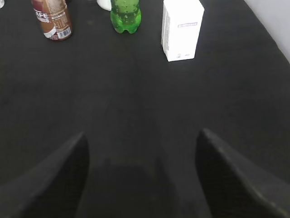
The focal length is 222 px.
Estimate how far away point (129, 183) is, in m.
0.254
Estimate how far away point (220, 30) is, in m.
0.415
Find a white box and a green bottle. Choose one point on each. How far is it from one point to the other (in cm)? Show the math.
White box: at (182, 28), depth ≈ 32.4 cm
Green bottle: at (126, 15), depth ≈ 38.9 cm
Gap across the image ≈ 9.7 cm
Depth gap = 38.9 - 32.4 = 6.5 cm
Total distance = sqrt(gap across the image^2 + depth gap^2) = sqrt(9.7^2 + 6.5^2) = 11.7 cm
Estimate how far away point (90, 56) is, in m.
0.379
